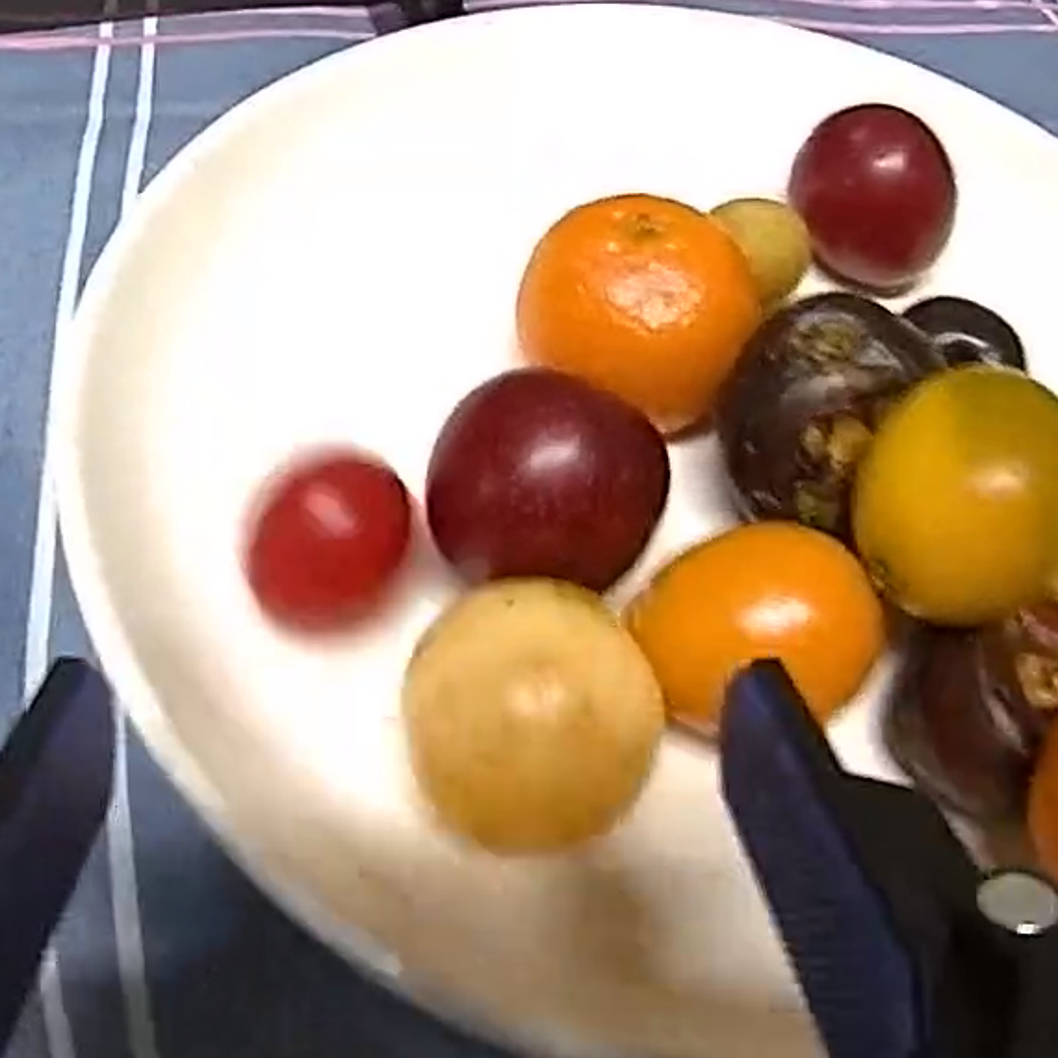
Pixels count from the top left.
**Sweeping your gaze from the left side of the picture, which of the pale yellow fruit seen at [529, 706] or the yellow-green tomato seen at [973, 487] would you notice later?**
The yellow-green tomato.

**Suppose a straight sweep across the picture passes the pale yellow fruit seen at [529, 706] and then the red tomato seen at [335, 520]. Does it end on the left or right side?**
Left.

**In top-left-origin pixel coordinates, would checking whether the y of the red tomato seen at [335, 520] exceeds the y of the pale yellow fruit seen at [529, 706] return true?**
No.

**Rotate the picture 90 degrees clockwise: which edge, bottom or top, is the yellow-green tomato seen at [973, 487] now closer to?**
Bottom.

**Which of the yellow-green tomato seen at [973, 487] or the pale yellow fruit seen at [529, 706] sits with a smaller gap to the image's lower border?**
The pale yellow fruit.

